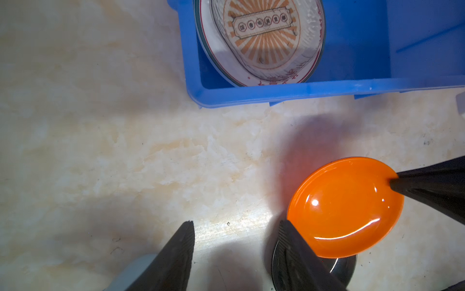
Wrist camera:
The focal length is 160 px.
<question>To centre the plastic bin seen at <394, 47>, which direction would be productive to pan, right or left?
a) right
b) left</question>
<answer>a) right</answer>
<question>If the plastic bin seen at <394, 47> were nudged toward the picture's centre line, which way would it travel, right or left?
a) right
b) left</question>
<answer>b) left</answer>
